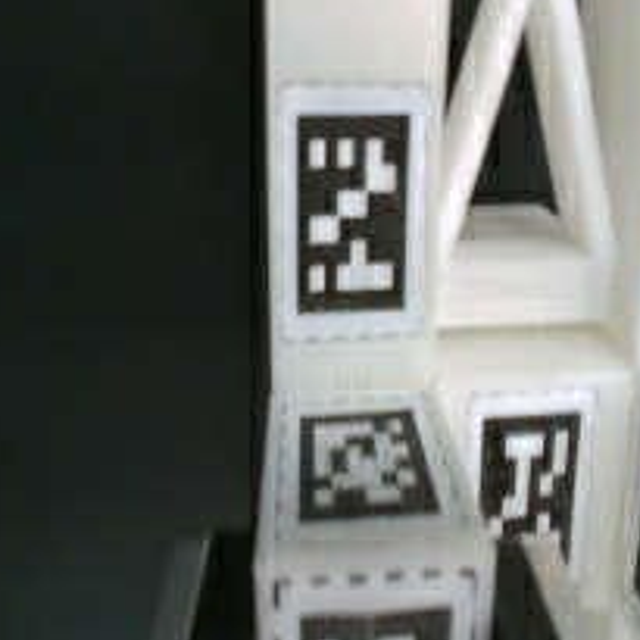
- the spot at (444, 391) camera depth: 9.6 centimeters
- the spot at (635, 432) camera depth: 9.8 centimeters
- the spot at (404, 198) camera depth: 8.5 centimeters
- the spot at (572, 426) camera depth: 9.9 centimeters
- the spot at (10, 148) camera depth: 17.6 centimeters
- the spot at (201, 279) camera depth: 18.9 centimeters
